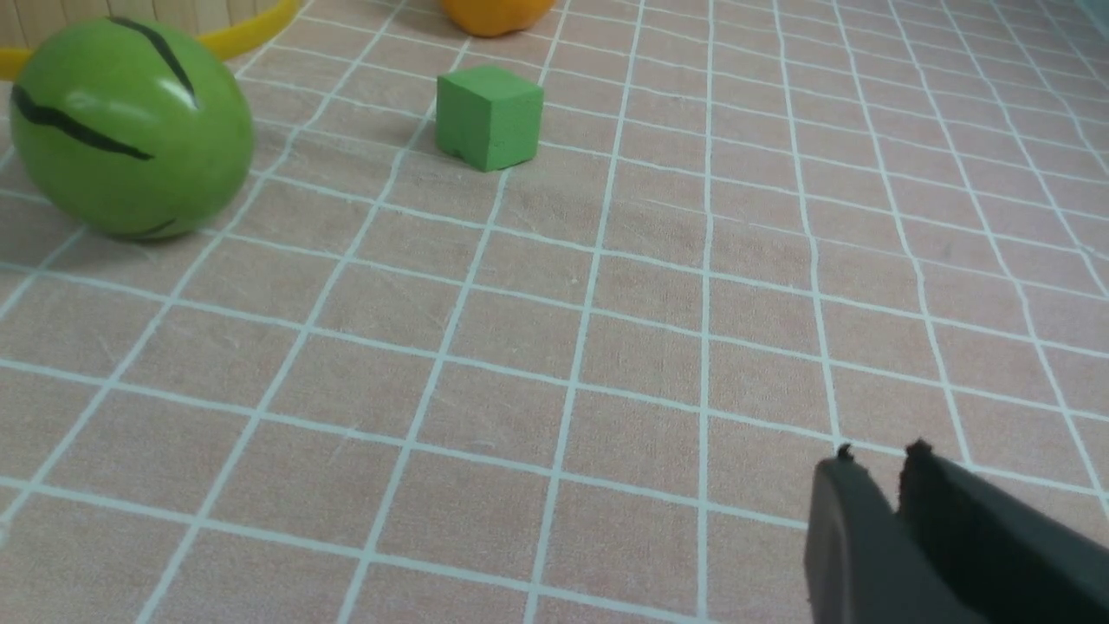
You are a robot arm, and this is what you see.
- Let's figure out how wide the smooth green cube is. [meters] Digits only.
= 0.048
